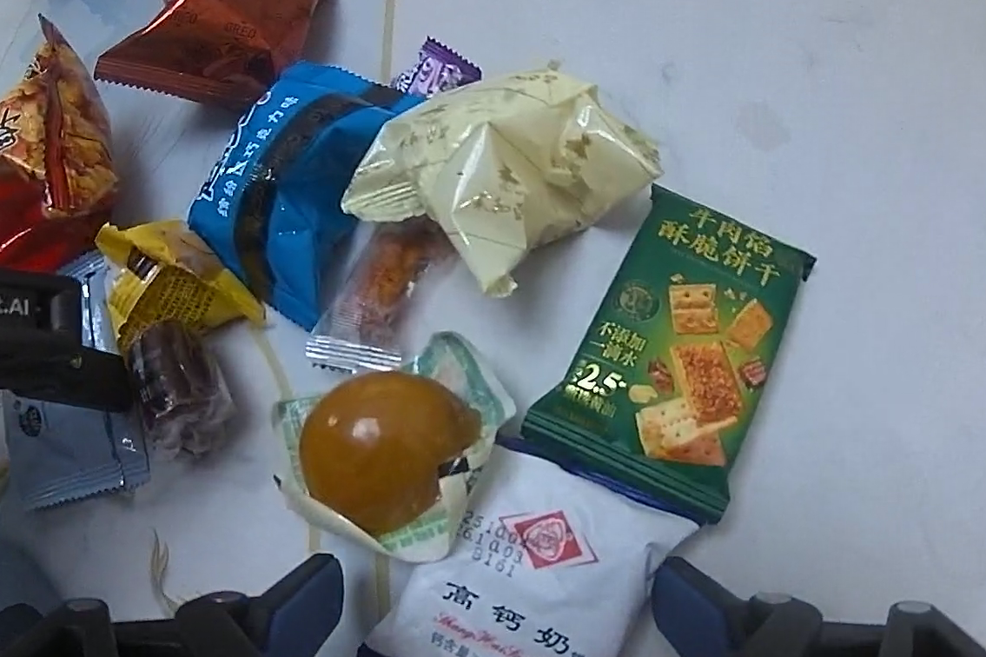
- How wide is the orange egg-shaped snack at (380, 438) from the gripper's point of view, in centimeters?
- 3.5 centimetres
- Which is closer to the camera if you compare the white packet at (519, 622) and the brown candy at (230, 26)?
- the white packet
